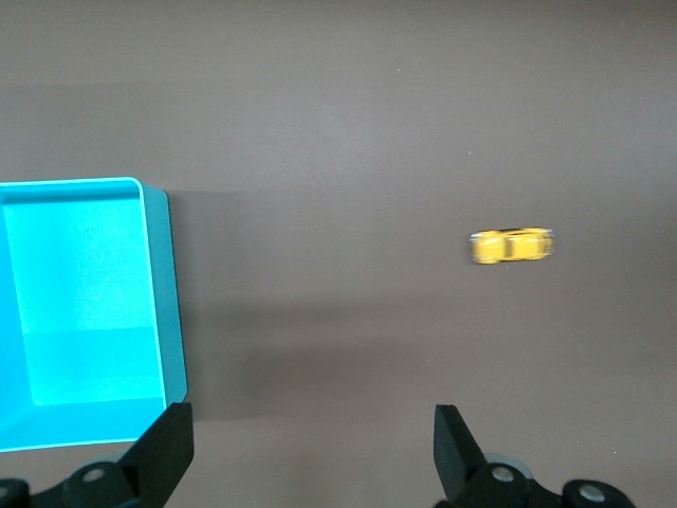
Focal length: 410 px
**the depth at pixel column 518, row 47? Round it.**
56cm

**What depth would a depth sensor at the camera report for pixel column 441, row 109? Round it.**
57cm

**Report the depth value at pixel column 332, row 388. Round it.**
61cm

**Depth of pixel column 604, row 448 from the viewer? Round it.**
65cm

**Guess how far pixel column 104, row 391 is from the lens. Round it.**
59cm

